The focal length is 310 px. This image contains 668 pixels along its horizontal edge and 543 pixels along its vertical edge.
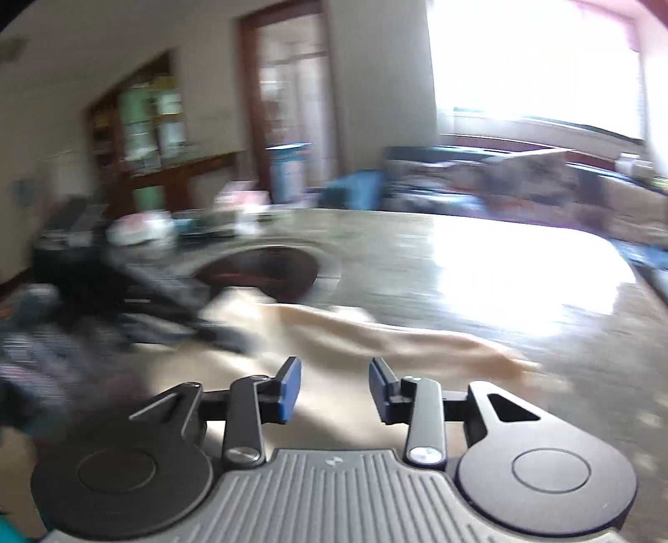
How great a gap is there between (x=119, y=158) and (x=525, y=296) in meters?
4.694

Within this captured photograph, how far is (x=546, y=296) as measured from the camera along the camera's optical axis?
0.304 m

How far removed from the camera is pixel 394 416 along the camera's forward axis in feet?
0.292

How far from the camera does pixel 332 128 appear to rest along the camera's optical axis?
209.9 centimetres

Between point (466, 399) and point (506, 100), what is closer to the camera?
point (466, 399)

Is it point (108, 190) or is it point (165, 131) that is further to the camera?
point (108, 190)

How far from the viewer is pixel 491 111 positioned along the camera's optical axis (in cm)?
210.3

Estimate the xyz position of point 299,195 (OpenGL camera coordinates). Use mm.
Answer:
(-423, 1209, -3810)

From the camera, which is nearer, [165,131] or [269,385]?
[269,385]

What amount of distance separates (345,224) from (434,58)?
6.122ft

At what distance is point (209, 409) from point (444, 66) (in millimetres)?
3045

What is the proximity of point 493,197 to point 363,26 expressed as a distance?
150.6cm

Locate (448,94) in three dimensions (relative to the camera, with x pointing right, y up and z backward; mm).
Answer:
(1027, 1753, -2235)

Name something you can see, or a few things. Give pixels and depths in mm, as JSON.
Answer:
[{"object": "hob", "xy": [259, 272], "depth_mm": 436}]

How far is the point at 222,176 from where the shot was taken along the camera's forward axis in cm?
251.3

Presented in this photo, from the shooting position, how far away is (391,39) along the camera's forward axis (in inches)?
62.80

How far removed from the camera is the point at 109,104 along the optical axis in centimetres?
283.0

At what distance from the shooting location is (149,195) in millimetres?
3243
